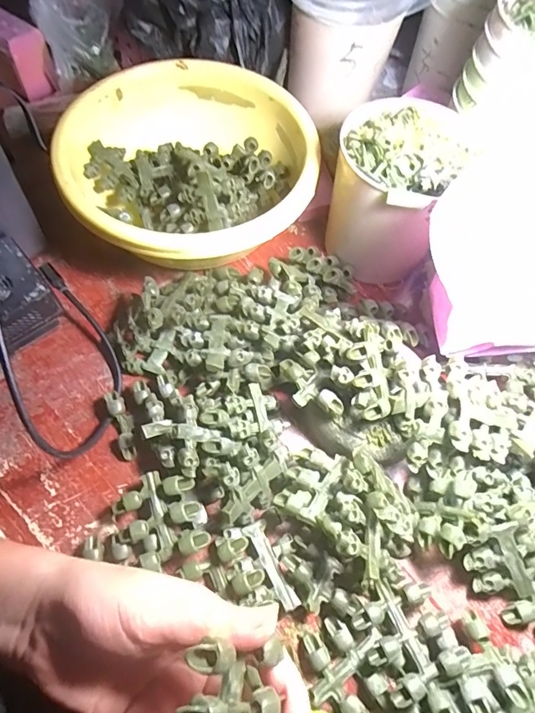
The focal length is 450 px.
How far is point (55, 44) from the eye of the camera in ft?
1.711

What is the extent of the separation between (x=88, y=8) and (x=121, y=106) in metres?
0.176

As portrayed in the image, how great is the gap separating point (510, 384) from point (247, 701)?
0.300 meters

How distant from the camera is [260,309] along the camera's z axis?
1.213 ft

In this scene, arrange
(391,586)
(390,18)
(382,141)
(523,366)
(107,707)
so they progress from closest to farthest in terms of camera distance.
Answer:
(107,707) < (391,586) < (382,141) < (523,366) < (390,18)

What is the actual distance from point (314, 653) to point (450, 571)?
0.115 m

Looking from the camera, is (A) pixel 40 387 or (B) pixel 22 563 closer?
(B) pixel 22 563

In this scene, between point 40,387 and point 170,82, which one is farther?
point 170,82

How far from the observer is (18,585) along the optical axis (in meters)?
0.230

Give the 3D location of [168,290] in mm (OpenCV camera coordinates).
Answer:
(-89, -58, 397)

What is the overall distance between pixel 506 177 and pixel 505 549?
0.940 feet

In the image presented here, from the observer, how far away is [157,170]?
418mm

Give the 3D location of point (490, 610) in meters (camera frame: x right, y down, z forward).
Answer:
(0.154, 0.176, 0.322)

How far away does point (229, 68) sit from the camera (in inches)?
17.47

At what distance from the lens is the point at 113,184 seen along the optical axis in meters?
0.417

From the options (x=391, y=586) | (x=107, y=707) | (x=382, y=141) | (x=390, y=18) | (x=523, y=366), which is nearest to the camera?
(x=107, y=707)

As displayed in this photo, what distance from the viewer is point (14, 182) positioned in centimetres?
34.5

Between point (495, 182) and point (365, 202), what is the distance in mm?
119

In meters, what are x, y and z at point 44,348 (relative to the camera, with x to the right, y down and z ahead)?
(-0.193, -0.007, 0.379)

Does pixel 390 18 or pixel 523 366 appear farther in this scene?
pixel 390 18

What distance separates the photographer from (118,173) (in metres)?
0.414

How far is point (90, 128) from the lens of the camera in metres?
0.409

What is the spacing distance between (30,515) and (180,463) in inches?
4.70
